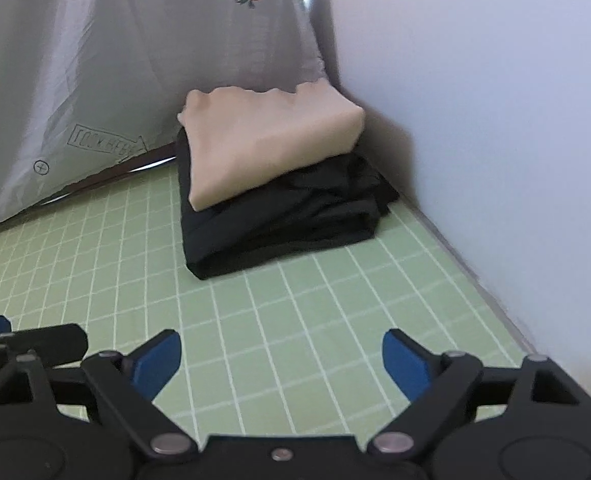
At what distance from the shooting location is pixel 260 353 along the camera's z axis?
33.2 centimetres

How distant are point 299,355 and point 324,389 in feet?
0.134

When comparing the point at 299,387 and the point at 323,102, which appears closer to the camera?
the point at 299,387

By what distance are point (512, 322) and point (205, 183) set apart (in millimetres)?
344

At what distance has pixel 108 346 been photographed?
0.353 meters

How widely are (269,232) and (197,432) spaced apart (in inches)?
8.67

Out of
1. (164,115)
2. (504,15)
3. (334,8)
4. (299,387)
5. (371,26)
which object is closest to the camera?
(504,15)

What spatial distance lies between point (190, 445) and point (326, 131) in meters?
0.373

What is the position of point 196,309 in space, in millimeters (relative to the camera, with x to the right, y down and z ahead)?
(-104, 73, 381)

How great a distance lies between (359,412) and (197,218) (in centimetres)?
26.8

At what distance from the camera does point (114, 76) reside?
1.560 feet

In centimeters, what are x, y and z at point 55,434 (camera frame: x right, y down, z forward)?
(-4.3, 3.5, 5.1)

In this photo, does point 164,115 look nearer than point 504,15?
No

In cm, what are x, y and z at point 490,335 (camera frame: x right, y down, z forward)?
(18.0, 8.8, 30.7)

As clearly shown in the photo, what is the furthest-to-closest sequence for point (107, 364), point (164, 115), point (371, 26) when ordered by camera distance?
point (164, 115) → point (371, 26) → point (107, 364)

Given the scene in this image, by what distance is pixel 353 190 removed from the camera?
1.364 feet

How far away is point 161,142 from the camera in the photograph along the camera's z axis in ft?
1.928

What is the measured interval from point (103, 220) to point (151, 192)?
0.304 feet

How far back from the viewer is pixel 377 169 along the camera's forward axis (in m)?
0.530

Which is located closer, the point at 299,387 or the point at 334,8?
the point at 299,387

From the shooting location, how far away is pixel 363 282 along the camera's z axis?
38.1 centimetres

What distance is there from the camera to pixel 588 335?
0.712 ft

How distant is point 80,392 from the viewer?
2.88 inches
